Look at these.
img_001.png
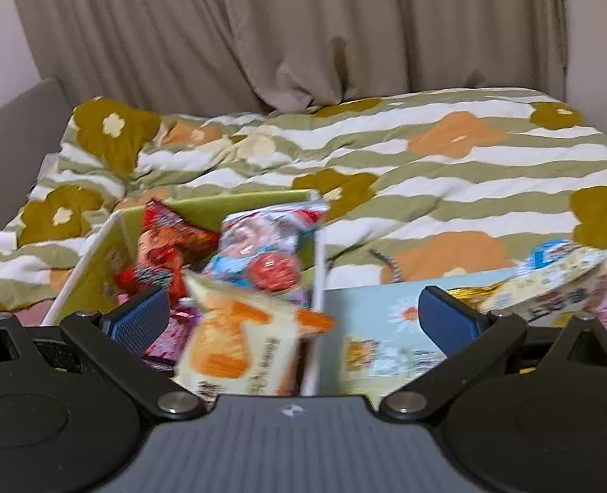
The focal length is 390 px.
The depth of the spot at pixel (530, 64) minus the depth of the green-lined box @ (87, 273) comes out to 32.4 in.
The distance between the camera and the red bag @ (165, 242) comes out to 14.5 in.
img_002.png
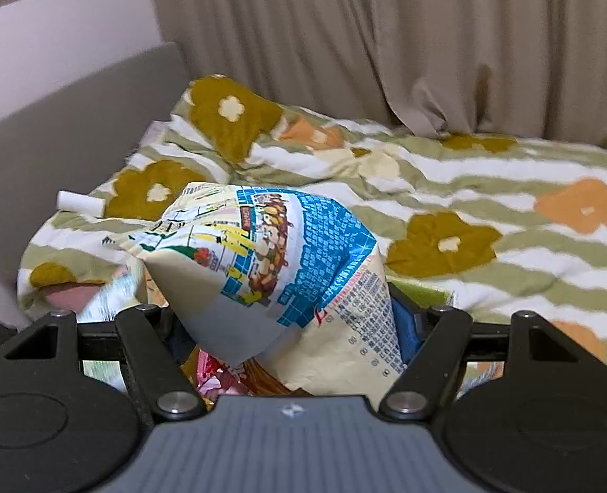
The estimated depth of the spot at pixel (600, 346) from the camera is 20.6 in.
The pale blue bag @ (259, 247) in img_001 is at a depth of 12.2 in.
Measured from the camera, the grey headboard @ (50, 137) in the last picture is 38.3 in away.
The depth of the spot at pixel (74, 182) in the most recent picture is 42.0 in.
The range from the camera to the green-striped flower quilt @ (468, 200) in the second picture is 35.3 in.
